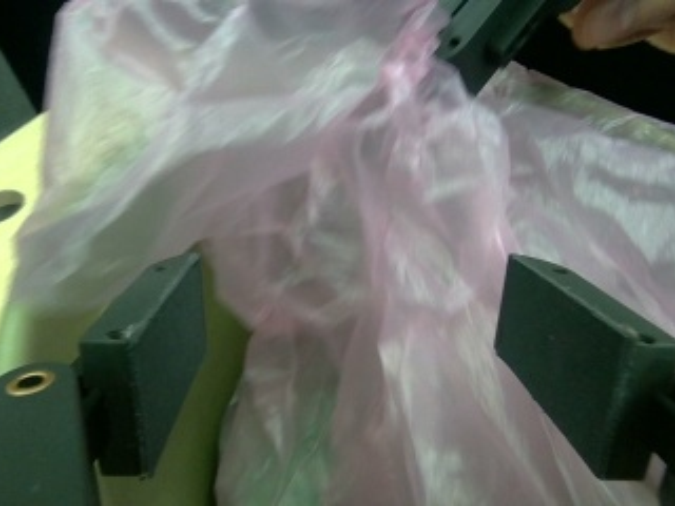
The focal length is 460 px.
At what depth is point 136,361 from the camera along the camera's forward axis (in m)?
0.066

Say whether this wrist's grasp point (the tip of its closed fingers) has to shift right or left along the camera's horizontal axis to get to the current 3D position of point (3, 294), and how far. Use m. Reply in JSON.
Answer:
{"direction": "left", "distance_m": 0.273}

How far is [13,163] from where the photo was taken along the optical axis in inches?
18.32

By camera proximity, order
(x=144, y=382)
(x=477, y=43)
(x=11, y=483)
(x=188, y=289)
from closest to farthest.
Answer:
1. (x=11, y=483)
2. (x=144, y=382)
3. (x=188, y=289)
4. (x=477, y=43)

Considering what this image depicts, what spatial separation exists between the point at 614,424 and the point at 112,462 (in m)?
0.078

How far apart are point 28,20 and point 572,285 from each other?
5.325ft

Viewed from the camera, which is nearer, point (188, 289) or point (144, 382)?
point (144, 382)

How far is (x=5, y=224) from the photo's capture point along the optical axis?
1.330ft

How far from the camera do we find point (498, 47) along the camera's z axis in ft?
0.432

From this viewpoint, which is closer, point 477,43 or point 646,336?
point 646,336

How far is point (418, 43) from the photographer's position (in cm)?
12.9

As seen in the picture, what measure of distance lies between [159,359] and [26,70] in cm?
167.9

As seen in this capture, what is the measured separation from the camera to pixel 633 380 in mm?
71

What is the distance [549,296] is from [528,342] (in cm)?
1.2

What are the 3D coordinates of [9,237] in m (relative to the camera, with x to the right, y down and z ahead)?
(-0.296, -0.014, 0.395)

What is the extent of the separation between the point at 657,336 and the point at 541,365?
0.077 feet

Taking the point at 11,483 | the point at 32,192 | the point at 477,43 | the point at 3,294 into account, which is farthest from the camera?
the point at 32,192

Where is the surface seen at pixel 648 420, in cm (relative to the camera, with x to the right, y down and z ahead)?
(4.8, 2.6, 7.4)

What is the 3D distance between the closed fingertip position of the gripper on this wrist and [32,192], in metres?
0.447

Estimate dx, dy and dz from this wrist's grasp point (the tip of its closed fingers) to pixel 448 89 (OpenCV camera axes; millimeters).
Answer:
(28, -54, 18)

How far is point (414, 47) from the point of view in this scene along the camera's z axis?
13.0 centimetres

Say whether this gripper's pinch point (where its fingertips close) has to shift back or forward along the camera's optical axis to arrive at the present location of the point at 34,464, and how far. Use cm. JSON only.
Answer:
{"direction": "back", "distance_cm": 6.6}

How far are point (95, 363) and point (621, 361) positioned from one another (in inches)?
3.10

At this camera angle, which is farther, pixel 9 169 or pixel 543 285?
pixel 9 169

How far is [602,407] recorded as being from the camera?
0.076 metres

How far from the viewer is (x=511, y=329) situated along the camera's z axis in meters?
0.103

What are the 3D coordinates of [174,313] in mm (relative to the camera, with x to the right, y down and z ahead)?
(-30, 11, 82)
